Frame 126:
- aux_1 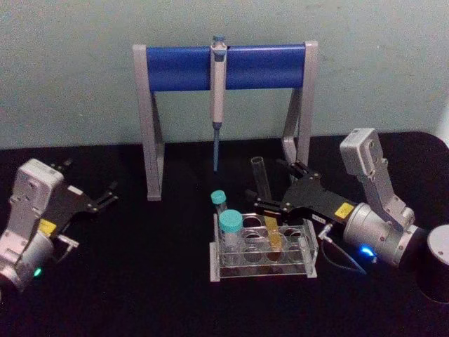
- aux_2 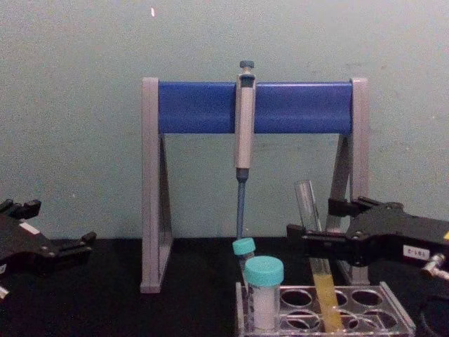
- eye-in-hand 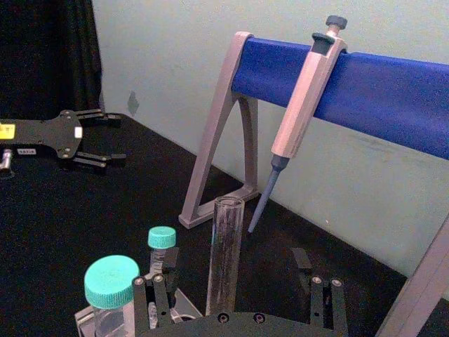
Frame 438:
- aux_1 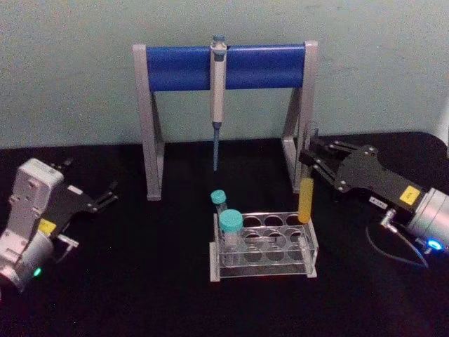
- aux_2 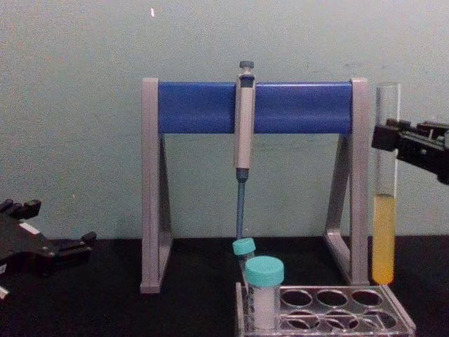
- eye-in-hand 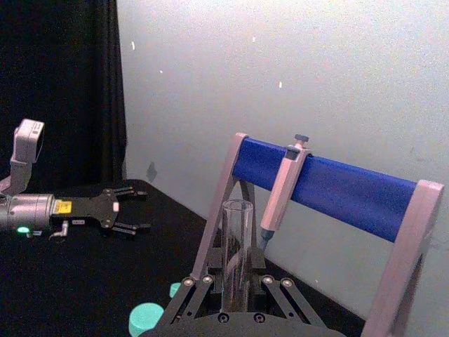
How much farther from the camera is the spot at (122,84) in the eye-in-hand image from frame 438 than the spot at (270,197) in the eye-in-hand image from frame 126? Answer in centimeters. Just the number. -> 48.5
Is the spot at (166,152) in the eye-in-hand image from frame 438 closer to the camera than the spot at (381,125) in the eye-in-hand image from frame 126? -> nope
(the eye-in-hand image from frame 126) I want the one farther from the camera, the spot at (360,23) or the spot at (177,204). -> spot at (177,204)
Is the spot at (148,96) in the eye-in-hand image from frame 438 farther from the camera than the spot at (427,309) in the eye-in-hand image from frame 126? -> yep
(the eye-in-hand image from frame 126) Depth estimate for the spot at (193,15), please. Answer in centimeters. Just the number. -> 54.2
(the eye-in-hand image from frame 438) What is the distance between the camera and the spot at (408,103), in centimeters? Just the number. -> 37.9
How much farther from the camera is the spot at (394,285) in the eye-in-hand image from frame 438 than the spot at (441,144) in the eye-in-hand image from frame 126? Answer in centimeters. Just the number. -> 7.0
